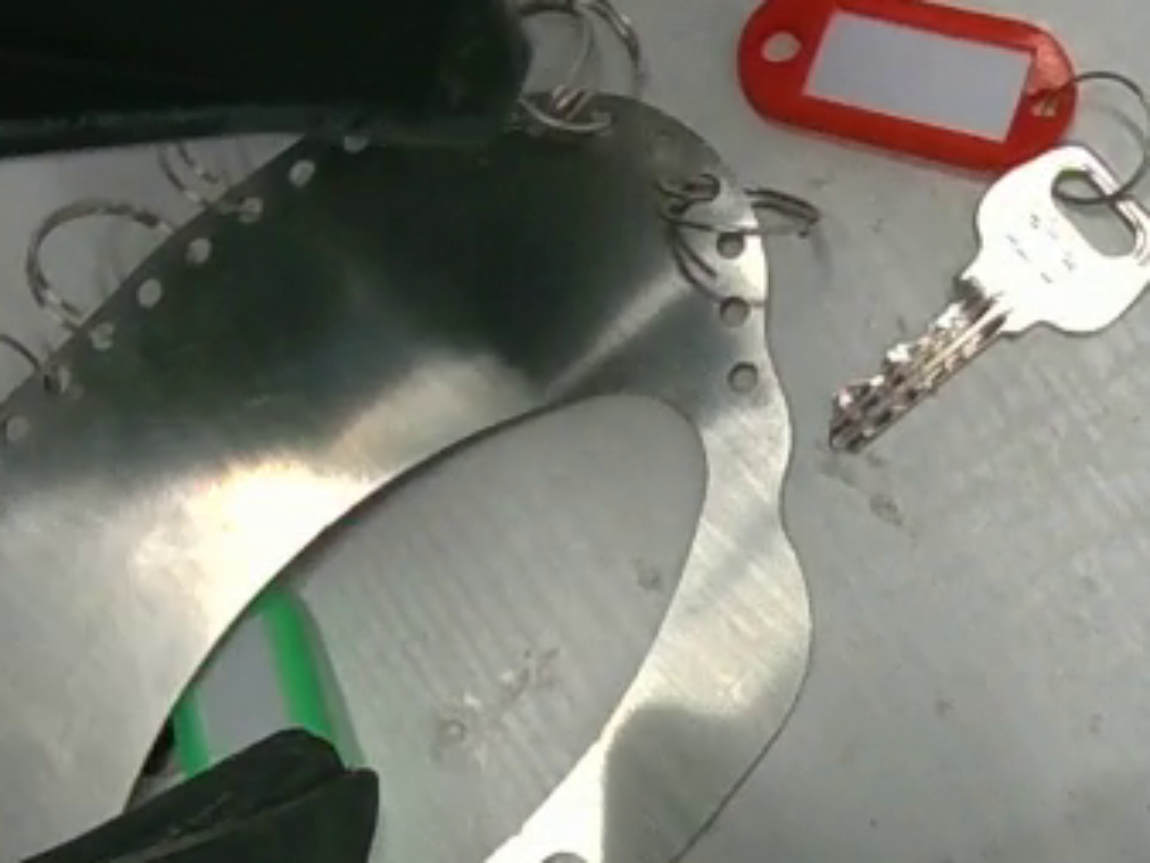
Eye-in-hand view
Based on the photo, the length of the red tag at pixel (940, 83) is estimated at 5 centimeters.
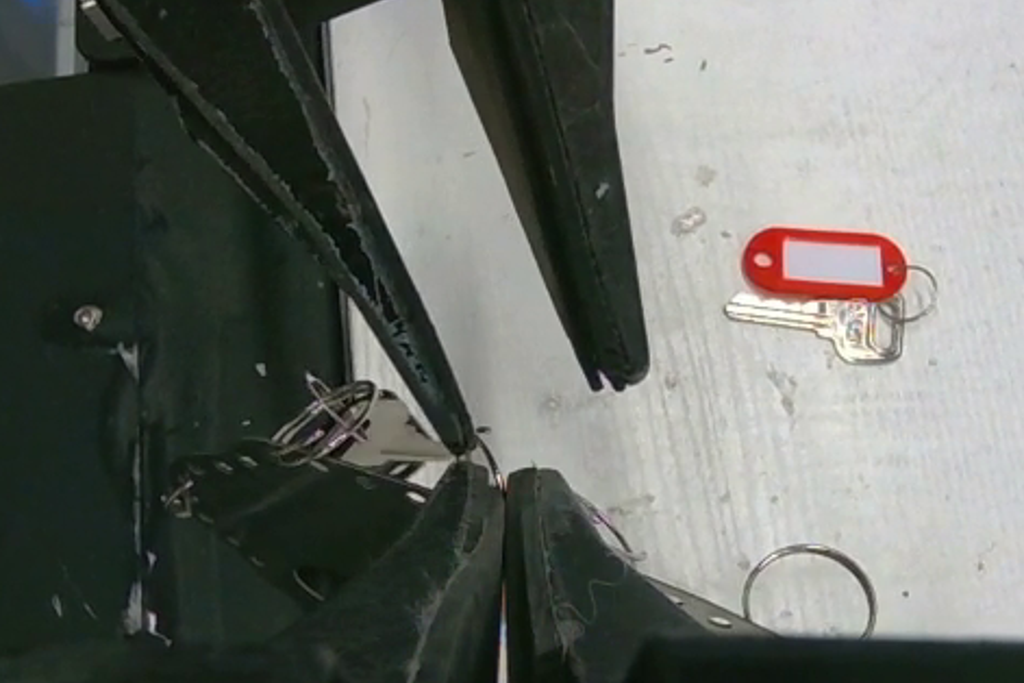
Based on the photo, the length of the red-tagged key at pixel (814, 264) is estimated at 5 centimeters.
